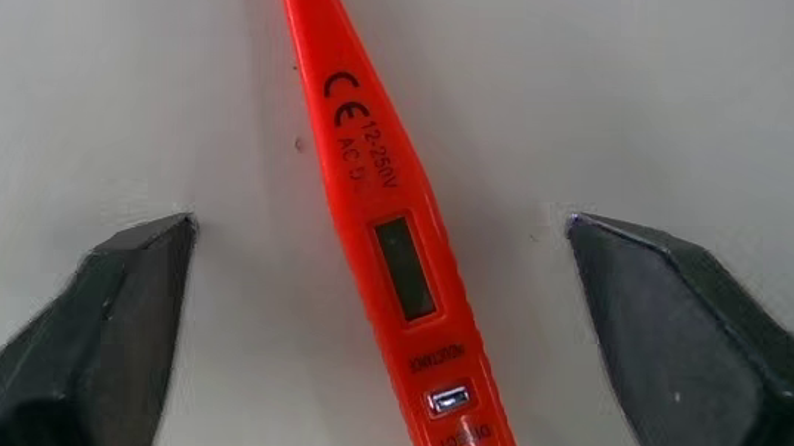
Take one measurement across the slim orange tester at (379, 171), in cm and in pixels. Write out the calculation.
True size ~ 1.5 cm
Opposite edges: (328, 189), (416, 159)
Size in pixels = sqrt((416 - 328)**2 + (189 - 159)**2) = 93 px
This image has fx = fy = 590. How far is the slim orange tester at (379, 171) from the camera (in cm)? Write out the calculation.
Depth = focal length * true size / size in pixels = 590 * 1.5 / 93 = 9.5 cm
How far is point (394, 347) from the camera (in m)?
0.094
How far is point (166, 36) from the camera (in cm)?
9.0
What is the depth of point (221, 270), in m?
0.097
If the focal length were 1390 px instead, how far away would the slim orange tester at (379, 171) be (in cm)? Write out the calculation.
Depth = focal length * true size / size in pixels = 1390 * 1.5 / 93 = 22.4 cm
